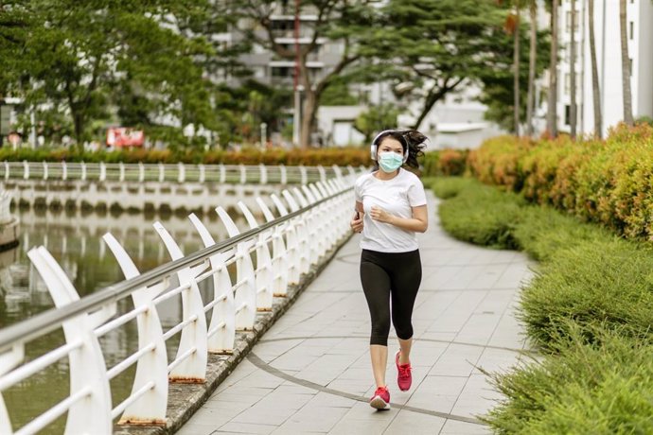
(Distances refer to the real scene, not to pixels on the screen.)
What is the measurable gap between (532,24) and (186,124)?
16.0 metres

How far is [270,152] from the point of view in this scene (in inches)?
2237

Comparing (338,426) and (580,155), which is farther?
(580,155)

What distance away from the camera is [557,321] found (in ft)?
30.3

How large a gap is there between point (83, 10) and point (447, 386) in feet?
83.5

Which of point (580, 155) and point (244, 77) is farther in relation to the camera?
point (244, 77)

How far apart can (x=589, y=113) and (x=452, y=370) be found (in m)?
55.5

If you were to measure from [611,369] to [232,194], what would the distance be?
4343 cm

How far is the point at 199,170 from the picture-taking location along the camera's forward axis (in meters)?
53.1

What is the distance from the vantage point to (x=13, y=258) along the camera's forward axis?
29.8m

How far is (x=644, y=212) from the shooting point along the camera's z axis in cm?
1275

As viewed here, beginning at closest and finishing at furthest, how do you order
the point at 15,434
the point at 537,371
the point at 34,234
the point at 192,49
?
1. the point at 15,434
2. the point at 537,371
3. the point at 34,234
4. the point at 192,49

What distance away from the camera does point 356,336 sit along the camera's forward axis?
35.3 ft

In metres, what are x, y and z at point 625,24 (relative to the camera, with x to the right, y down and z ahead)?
(6.29, -4.07, 24.25)

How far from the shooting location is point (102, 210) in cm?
4978

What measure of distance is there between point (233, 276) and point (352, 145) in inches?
1957

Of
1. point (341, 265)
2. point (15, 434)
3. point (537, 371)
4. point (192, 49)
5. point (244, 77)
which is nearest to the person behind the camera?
point (15, 434)

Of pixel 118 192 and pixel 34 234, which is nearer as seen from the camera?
pixel 34 234

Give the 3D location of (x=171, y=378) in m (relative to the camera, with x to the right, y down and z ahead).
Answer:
(-1.07, 1.11, 7.95)

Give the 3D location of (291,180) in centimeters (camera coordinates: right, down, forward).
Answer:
(-157, -165, 5091)

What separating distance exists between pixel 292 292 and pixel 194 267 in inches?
200

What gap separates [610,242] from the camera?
1341 centimetres

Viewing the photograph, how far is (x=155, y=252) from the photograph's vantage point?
32781 millimetres
